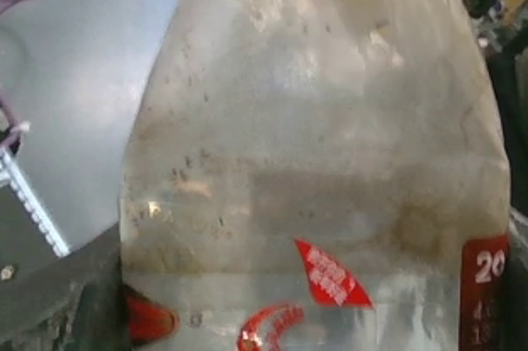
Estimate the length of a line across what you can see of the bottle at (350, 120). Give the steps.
Real size: about 6.0 cm
Opposite edges: (136, 120), (498, 120)
Size in the image = 498 - 136 = 362 px
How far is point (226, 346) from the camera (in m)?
0.101
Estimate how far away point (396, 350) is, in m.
0.104
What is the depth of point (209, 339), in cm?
10.2
